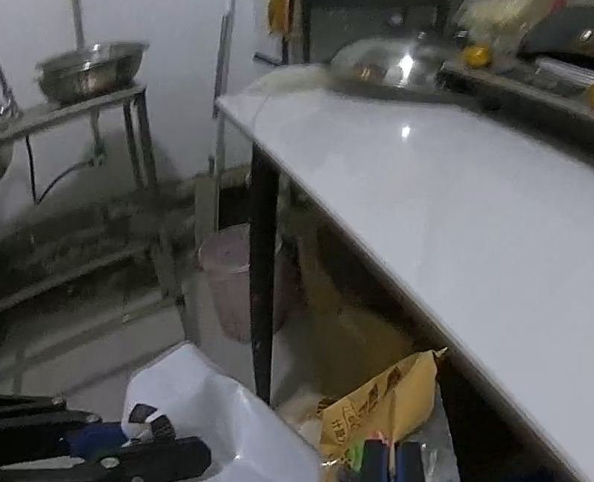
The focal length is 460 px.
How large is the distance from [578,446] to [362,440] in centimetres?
8.6

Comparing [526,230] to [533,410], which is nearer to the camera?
[533,410]

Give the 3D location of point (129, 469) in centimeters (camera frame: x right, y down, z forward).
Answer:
(-7.3, 8.8, 16.0)

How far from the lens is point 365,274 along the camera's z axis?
0.549 metres

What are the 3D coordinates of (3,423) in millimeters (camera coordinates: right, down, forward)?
(-138, 71, 162)

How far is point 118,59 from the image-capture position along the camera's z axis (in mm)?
935

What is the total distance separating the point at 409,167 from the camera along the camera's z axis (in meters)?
0.390

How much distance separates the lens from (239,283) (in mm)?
1172

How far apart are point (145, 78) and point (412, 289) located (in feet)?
4.781

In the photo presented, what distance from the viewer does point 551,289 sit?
0.728ft

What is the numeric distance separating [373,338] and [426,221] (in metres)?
0.371

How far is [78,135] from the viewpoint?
143.3 cm

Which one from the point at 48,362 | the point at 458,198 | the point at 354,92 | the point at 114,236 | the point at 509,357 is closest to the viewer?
the point at 509,357

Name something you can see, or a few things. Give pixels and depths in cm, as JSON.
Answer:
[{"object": "counter", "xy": [530, 252], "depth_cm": 25.7}, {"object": "brown snack packet", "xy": [381, 407], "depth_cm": 13.5}, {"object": "bag", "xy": [225, 453], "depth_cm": 20.4}]

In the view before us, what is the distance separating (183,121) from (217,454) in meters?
1.471

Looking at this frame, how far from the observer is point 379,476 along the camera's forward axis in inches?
3.67

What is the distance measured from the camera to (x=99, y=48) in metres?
1.056

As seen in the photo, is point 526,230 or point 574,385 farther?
point 526,230
